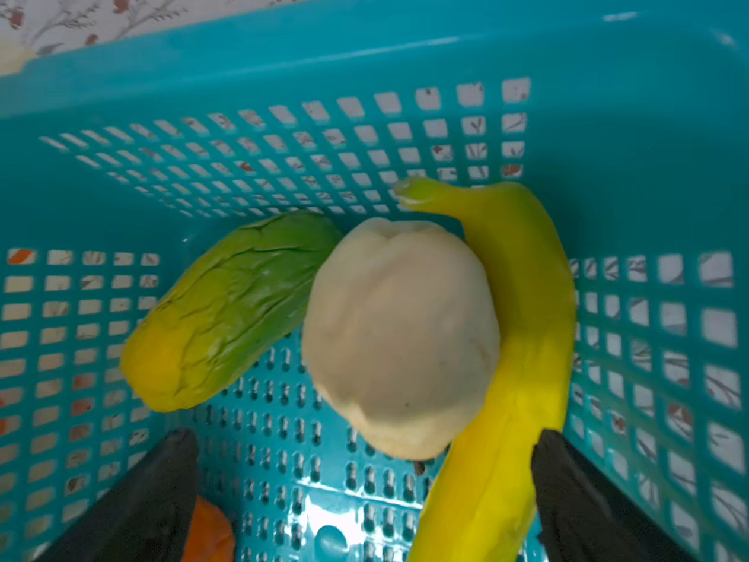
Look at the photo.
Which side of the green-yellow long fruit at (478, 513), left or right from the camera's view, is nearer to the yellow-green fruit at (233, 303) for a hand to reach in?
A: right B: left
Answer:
B
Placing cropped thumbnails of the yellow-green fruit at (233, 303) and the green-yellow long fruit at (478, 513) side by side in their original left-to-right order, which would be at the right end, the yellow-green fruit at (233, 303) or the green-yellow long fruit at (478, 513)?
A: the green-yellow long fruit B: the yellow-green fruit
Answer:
A
